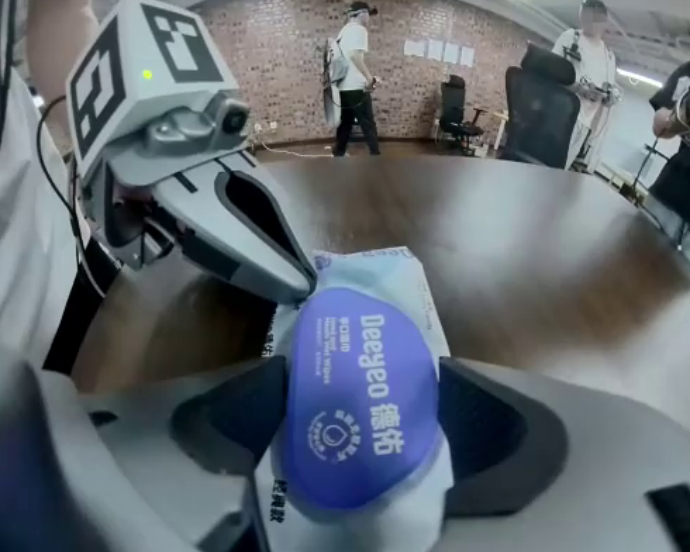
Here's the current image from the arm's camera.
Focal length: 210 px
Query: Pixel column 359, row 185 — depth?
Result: 31.2 centimeters
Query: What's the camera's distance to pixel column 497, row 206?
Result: 26.5 centimeters
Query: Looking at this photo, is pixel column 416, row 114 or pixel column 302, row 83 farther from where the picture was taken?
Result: pixel column 416, row 114
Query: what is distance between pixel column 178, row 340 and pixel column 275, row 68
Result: 348.8 centimeters
